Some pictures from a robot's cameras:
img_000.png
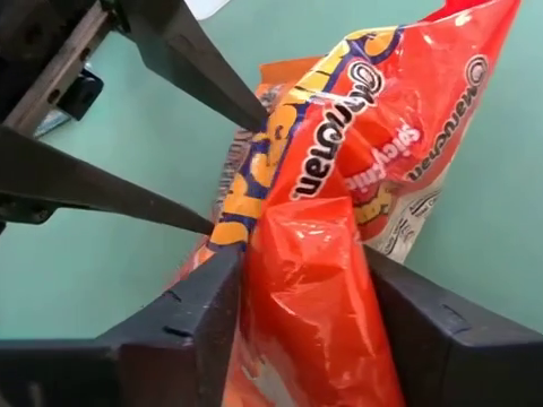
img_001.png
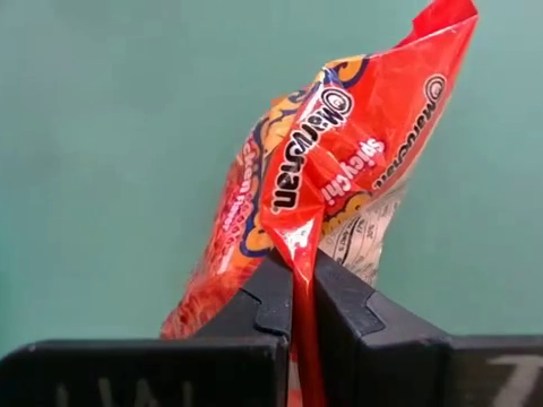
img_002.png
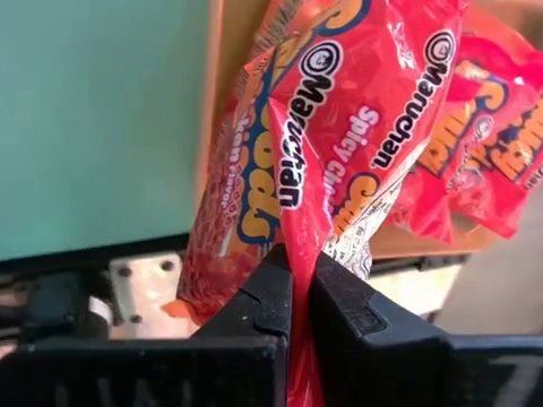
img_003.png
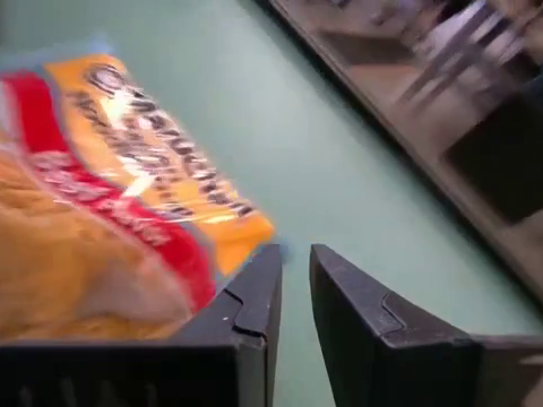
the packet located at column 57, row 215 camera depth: 10.9 centimetres
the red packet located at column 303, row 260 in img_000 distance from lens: 7.6 centimetres
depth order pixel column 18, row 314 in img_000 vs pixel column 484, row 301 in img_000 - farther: Pixel column 18, row 314 in img_000
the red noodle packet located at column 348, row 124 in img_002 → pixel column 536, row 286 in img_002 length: 287.1 centimetres
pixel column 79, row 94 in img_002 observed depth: 21.0 centimetres
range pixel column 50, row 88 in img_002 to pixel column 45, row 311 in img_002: 13.6 centimetres
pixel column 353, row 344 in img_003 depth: 6.9 centimetres
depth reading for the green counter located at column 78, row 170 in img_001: 25.2 centimetres
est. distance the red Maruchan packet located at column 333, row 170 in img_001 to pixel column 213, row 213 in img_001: 12.3 centimetres
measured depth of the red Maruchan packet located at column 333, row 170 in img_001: 10.1 centimetres
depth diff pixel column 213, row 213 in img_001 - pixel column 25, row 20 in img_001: -9.6 centimetres
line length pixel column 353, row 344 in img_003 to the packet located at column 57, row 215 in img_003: 9.2 centimetres
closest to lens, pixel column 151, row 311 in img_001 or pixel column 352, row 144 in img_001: Pixel column 352, row 144 in img_001
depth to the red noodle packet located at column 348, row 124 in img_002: 10.3 centimetres
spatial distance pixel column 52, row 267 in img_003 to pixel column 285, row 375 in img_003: 9.8 centimetres
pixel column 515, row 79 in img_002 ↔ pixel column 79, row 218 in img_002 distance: 28.2 centimetres
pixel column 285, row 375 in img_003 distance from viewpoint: 15.1 centimetres
